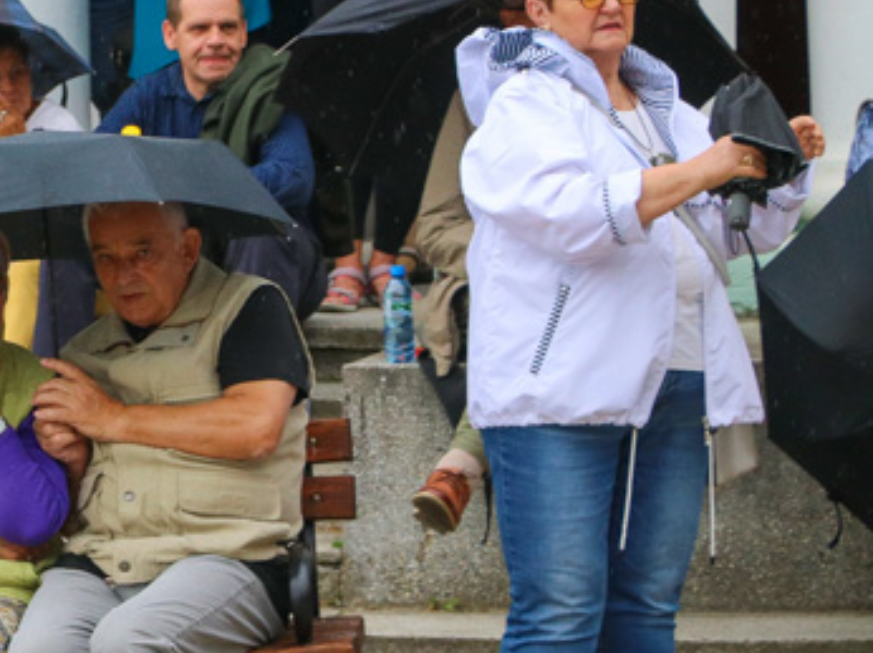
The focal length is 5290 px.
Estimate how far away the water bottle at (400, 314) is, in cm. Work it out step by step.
Edges: (395, 264), (400, 364)
True size ≈ 25.9 cm
Size in the image = sqrt((400 - 395)^2 + (364 - 264)^2) = 100 px
Depth = focal length * true size / size in the image = 5290 * 25.9 / 100 = 1370.1 cm
